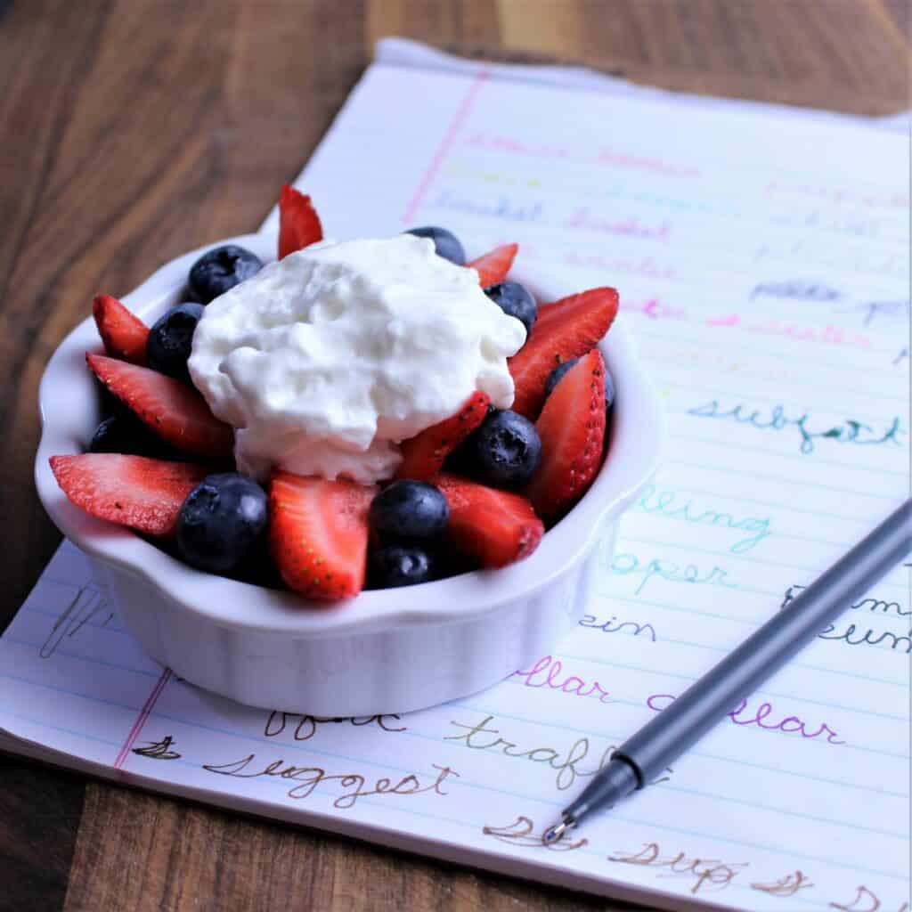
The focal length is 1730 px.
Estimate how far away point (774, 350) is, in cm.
38.5
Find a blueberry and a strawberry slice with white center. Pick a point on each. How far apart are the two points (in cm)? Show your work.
Blueberry: at (221, 522), depth ≈ 27.7 cm
Strawberry slice with white center: at (570, 438), depth ≈ 29.7 cm
Gap in the image plane ≈ 5.9 cm
Depth gap = 29.7 - 27.7 = 2.0 cm
Distance = sqrt(gap in the image plane^2 + depth gap^2) = sqrt(5.9^2 + 2.0^2) = 6.2 cm
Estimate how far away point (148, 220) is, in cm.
42.2
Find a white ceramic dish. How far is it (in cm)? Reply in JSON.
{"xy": [372, 622], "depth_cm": 27.5}
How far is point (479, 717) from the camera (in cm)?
30.0
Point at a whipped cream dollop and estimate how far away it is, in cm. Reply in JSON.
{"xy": [348, 354], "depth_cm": 29.2}
